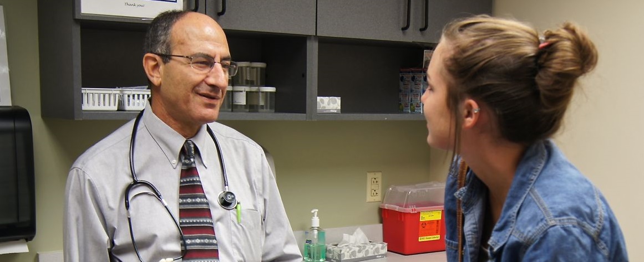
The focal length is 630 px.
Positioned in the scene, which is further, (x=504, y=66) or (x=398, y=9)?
(x=398, y=9)

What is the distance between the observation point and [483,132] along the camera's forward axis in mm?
1123

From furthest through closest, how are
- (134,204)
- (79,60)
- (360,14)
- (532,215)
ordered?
(360,14) → (79,60) → (134,204) → (532,215)

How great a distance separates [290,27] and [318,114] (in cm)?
33

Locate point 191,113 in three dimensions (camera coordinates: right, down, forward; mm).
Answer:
(-342, -47, 1649)

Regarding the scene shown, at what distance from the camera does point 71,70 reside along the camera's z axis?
6.18ft

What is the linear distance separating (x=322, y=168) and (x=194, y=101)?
1138mm

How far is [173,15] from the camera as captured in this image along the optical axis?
1.70 meters

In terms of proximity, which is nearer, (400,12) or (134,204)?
(134,204)

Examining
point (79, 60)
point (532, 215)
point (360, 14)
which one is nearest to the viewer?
point (532, 215)

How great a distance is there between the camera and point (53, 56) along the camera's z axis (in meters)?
2.03

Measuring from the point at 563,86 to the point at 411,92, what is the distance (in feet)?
5.55

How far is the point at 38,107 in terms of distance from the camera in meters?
2.15

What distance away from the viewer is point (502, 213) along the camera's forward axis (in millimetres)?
1087

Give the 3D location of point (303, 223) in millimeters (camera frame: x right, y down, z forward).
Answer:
(-80, 392, 2664)

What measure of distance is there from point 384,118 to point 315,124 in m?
0.34

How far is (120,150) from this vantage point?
1.63 m

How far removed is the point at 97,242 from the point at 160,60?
0.49m

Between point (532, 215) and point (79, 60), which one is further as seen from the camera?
point (79, 60)

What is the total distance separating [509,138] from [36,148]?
1684 mm

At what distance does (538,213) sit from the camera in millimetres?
1005

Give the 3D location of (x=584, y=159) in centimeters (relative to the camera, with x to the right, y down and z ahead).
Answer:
(100, 11, 239)

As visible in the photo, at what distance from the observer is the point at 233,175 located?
178 centimetres
